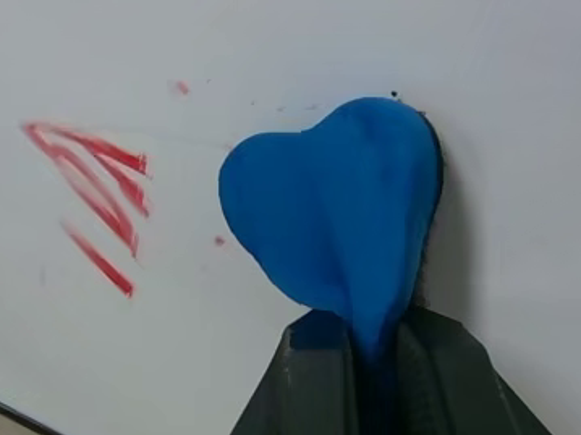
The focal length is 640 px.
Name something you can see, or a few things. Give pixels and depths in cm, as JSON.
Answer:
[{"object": "blue eraser", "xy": [334, 219], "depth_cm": 9.4}, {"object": "drawings", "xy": [93, 194], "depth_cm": 12.9}]

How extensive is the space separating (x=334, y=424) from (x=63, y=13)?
0.282 feet

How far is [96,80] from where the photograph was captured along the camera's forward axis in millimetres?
117

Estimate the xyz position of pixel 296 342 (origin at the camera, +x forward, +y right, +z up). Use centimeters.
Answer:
(8.4, 0.1, -1.7)

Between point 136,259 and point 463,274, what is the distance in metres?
0.066

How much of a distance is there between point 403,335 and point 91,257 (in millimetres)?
78

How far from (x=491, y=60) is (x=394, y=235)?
28mm

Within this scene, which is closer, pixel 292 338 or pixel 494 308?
pixel 292 338

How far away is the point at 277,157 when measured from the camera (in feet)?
0.317

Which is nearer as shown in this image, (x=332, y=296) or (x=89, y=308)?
(x=332, y=296)

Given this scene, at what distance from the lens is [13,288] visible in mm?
150

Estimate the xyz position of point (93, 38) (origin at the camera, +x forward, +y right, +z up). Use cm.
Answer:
(11.3, -3.4, 3.1)

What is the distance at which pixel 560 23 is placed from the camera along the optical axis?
0.085m

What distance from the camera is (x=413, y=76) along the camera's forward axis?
0.314ft

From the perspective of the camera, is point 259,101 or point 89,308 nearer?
point 259,101

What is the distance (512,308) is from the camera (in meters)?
0.105

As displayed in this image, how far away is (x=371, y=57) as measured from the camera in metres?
0.097

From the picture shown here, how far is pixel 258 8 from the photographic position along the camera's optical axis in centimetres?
10.0
